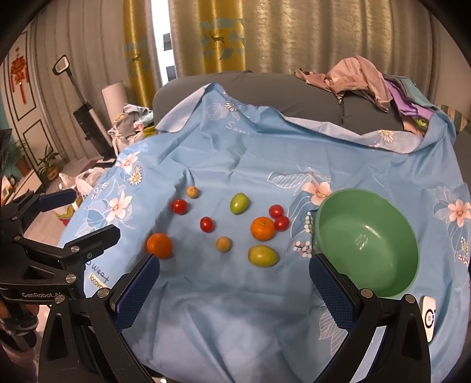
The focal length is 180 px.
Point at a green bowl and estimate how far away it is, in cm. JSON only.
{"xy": [368, 241], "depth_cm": 27.8}
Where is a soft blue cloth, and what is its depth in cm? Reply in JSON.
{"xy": [218, 318], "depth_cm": 21.2}
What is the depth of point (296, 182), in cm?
37.7
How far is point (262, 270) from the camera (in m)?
0.272
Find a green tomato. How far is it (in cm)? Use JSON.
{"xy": [239, 202], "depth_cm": 34.7}
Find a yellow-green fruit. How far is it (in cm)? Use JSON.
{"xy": [262, 255], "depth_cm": 26.2}
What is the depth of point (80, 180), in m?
0.567
